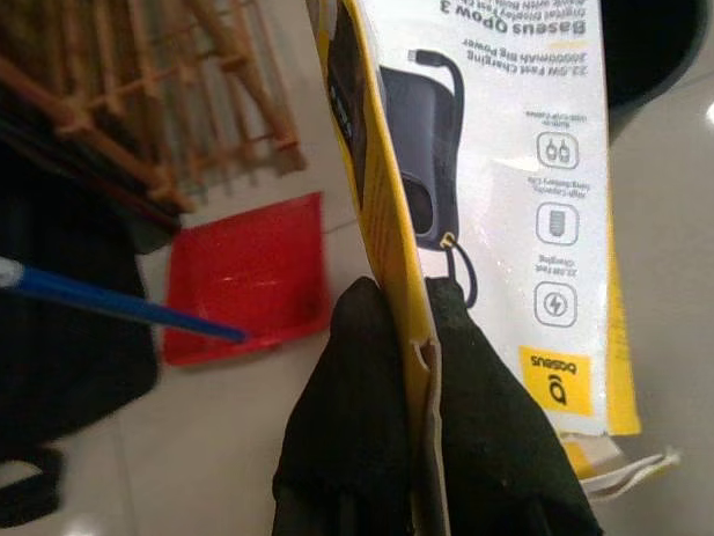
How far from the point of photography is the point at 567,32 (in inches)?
5.46

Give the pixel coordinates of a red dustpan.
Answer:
(251,278)

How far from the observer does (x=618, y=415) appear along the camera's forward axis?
4.70 inches

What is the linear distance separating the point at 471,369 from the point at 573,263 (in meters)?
0.078

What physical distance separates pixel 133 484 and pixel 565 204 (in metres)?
0.754

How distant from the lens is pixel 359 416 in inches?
2.41

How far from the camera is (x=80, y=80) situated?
510 millimetres

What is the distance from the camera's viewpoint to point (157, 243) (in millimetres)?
788

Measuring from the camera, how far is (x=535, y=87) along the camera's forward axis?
0.138m

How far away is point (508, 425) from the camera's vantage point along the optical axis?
6.0 cm

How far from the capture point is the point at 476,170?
0.426 ft

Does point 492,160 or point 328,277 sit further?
point 328,277

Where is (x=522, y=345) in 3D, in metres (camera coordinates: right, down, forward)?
(0.043, 0.020, 0.122)

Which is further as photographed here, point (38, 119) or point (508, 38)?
point (38, 119)

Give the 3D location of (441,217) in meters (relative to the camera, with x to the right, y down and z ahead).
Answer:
(0.022, -0.013, 0.121)

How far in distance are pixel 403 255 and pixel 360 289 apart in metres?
0.022

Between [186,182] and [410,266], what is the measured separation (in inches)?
31.73

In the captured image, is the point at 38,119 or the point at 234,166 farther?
the point at 234,166
